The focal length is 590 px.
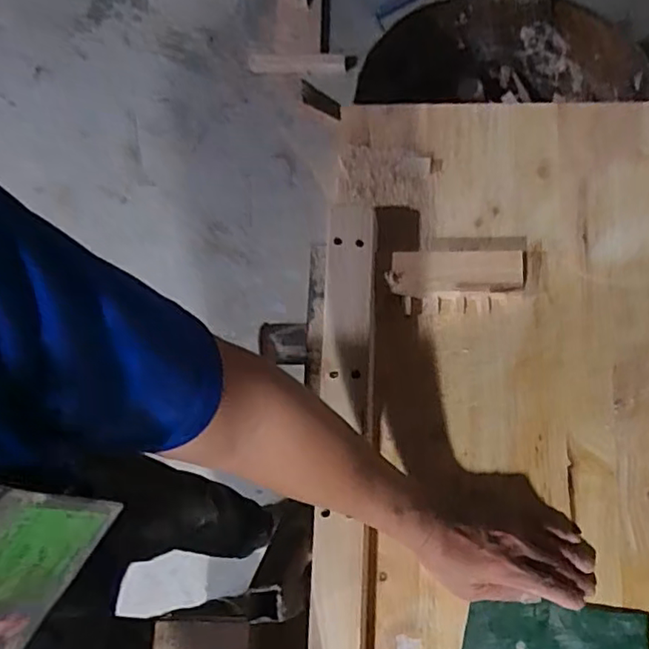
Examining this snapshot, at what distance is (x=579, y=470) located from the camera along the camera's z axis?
1.828 feet

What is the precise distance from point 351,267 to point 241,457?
1.066ft

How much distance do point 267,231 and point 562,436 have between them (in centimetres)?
129.6

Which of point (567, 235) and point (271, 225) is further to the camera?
point (271, 225)

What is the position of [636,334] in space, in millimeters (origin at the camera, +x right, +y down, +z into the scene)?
(331, 8, 590)

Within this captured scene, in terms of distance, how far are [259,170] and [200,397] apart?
1.51 metres

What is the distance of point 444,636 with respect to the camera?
526 mm

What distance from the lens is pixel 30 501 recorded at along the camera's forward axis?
26.2 cm

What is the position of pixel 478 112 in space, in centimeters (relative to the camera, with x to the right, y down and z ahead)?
(18.3, -23.5, 72.1)

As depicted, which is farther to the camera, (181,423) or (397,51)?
(397,51)

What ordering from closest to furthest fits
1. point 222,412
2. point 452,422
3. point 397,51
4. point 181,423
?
point 181,423, point 222,412, point 452,422, point 397,51

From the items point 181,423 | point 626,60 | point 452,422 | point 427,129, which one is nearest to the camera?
point 181,423

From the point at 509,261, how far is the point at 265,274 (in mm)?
1207

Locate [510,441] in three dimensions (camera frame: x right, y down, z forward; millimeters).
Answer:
(195, 121, 585)

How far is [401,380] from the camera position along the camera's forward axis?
0.63m

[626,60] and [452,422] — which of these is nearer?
[452,422]

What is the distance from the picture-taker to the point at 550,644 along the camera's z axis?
1.620 ft

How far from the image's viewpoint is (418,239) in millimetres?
684

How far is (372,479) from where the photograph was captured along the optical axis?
46.8 centimetres

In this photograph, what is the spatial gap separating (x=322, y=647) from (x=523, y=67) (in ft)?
4.00

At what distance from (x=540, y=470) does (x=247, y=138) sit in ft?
4.94

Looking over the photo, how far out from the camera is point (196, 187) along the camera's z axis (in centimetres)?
191.2

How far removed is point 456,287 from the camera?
0.65 metres
